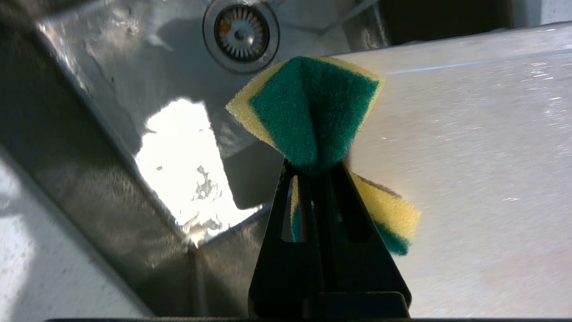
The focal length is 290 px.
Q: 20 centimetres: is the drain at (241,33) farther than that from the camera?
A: yes
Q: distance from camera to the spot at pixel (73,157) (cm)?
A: Maybe 28.3 centimetres.
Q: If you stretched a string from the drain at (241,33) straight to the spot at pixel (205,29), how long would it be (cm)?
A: It's about 5.4 centimetres.
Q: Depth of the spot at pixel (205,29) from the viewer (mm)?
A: The spot at pixel (205,29) sits about 428 millimetres away.
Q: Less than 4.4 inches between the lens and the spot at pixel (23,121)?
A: no
